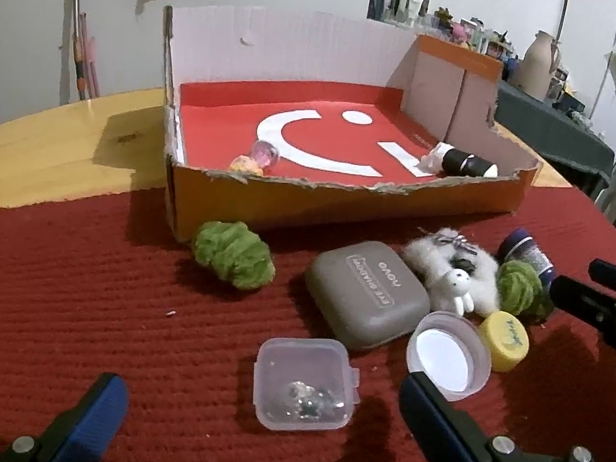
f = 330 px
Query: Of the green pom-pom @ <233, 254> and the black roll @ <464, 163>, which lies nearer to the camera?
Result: green pom-pom
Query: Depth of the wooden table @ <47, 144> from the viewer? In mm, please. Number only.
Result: 264
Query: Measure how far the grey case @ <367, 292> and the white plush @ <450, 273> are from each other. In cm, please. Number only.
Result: 5
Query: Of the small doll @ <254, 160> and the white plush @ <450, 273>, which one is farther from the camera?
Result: small doll
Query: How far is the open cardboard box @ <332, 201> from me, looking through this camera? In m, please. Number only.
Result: 0.15
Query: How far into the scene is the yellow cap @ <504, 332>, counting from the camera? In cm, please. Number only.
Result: 13
